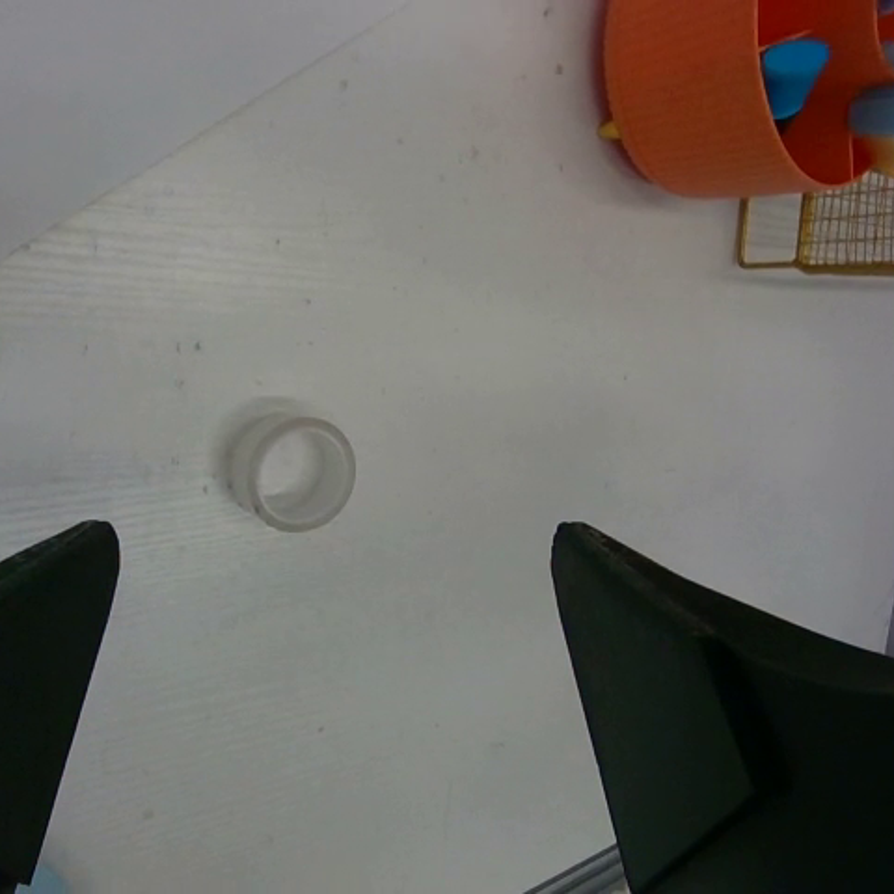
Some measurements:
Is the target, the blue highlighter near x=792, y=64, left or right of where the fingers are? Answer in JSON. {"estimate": "right"}
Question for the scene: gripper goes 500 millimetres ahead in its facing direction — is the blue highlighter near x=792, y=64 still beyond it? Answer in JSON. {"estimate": false}
